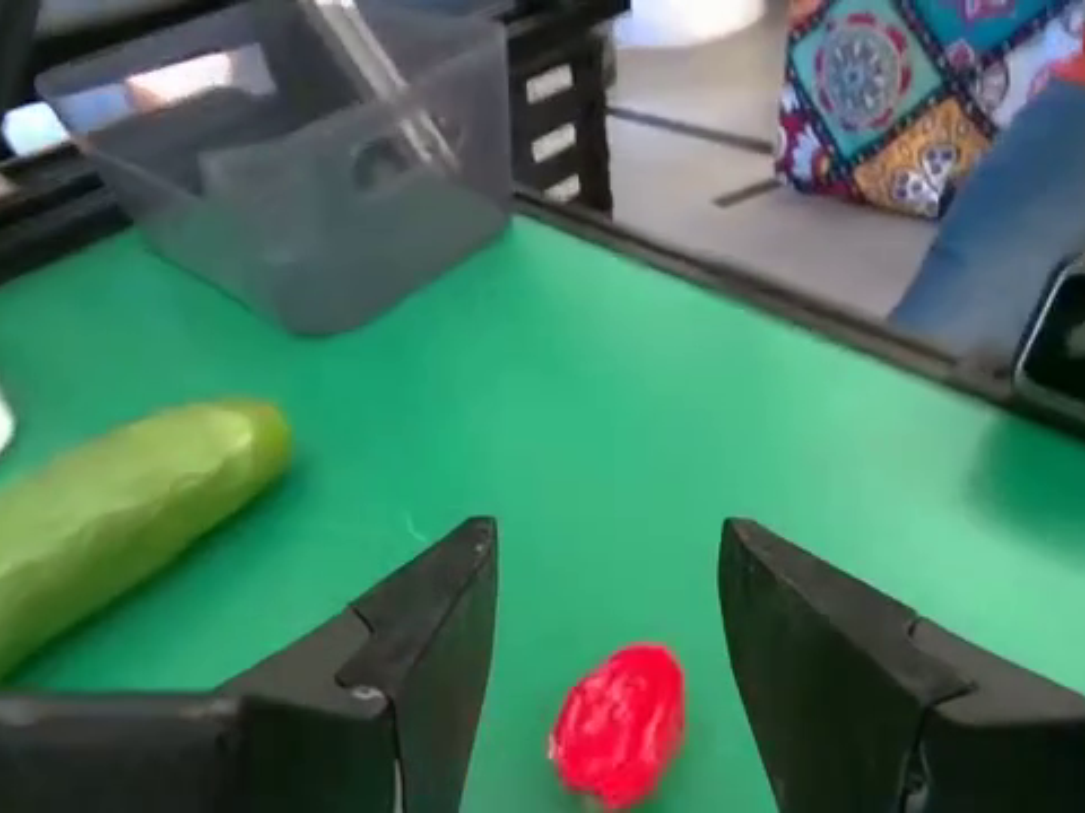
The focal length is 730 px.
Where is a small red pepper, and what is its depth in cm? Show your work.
Pixel: (618, 719)
Endpoints: (568, 692), (680, 751)
Apparent size = √((680 - 568)² + (751 - 692)²) = 127 px
Real size ≈ 2.6 cm
Distance = focal length × real size / apparent size = 730 × 2.6 / 127 = 14.9 cm
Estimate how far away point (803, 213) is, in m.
1.798
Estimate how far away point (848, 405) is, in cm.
23.3
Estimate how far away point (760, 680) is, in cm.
8.7
